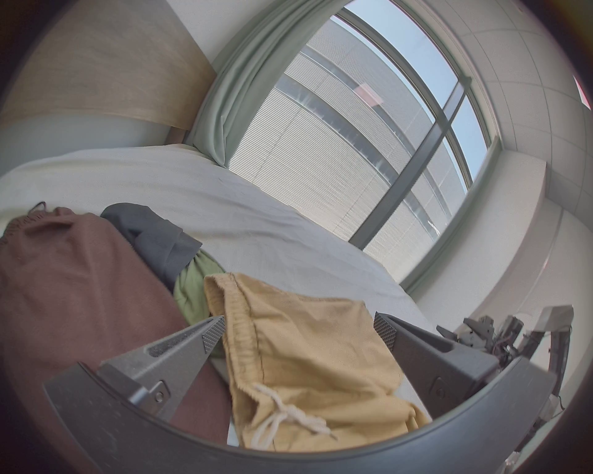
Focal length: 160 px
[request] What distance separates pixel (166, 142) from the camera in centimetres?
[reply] 62.4 cm.
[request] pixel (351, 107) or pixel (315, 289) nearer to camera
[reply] The nearer one is pixel (315, 289).
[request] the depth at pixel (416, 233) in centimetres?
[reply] Roughly 152.4 cm from the viewpoint.
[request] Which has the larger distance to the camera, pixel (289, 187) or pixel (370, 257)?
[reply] Farther: pixel (370, 257)
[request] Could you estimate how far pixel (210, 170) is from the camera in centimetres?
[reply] I'd say 64.8 cm.
